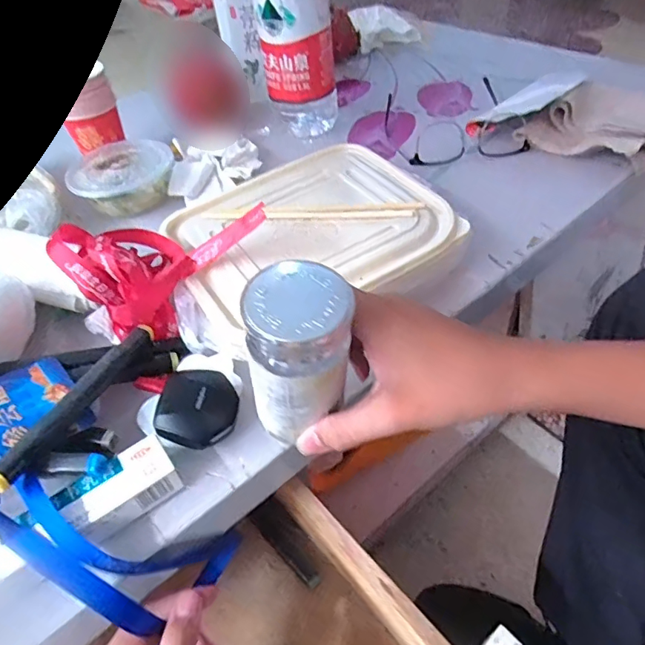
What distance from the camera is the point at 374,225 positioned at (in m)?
0.429

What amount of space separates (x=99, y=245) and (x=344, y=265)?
19.1 centimetres

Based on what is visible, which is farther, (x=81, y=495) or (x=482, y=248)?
(x=482, y=248)

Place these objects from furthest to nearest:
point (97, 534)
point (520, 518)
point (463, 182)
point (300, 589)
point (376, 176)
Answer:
point (520, 518)
point (463, 182)
point (376, 176)
point (300, 589)
point (97, 534)

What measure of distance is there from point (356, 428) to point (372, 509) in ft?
1.567

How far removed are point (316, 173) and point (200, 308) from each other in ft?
0.613

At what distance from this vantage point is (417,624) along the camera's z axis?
0.351 m

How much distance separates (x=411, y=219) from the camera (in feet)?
1.405

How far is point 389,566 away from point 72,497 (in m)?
0.474

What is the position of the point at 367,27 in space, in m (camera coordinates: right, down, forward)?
(0.070, -0.464, 0.799)

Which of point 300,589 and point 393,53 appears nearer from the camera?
point 300,589

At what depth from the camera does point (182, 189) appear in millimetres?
555

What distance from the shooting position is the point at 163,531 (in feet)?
1.018

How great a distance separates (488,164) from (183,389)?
41.1cm

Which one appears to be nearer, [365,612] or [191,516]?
[191,516]

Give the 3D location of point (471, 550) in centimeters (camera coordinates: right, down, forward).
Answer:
(20.3, 31.0, 69.2)

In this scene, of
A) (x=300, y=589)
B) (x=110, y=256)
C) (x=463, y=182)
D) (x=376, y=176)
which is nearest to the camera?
(x=110, y=256)

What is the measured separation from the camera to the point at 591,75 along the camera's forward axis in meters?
0.642

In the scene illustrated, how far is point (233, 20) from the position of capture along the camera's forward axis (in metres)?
0.636

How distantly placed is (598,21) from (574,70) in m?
1.690

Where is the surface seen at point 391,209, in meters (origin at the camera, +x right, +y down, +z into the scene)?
(0.060, -0.097, 0.438)

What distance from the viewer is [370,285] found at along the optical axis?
0.396 metres

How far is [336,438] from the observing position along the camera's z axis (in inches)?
11.14
